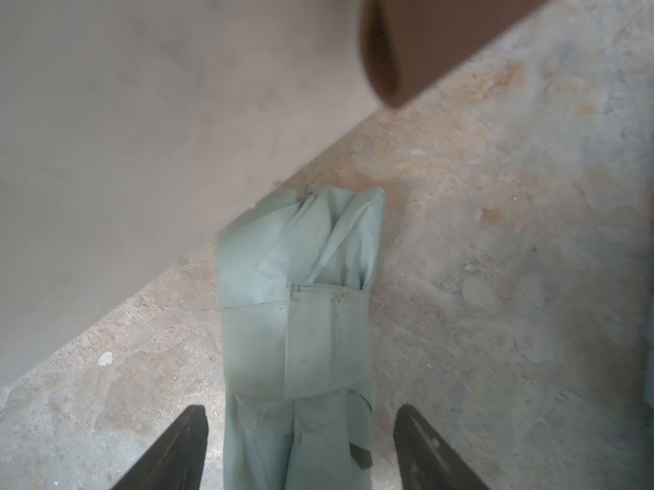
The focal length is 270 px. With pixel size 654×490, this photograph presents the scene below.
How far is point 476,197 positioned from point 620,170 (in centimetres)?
5.7

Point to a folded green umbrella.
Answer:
[296, 339]

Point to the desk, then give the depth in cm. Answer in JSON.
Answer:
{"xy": [489, 254], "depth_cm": 13.1}

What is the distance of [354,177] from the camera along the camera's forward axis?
0.461 ft

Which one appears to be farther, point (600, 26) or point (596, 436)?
point (600, 26)

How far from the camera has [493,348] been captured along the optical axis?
0.411 ft

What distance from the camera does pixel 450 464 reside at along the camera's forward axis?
67 millimetres

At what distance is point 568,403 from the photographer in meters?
0.120

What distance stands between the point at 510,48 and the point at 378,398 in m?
0.165

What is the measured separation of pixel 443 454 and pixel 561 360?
8.6cm

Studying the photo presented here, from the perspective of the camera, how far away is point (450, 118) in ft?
0.464

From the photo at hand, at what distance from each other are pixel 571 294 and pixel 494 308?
0.030 meters

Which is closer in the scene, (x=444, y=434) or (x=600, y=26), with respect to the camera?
(x=444, y=434)

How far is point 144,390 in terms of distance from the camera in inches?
5.22

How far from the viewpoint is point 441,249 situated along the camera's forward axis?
13.3 cm

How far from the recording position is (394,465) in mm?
121

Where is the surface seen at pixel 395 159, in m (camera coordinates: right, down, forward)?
(0.032, -0.038, 0.140)

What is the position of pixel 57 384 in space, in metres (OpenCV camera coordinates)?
(-0.153, 0.074, 0.137)

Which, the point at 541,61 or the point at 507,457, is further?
the point at 541,61
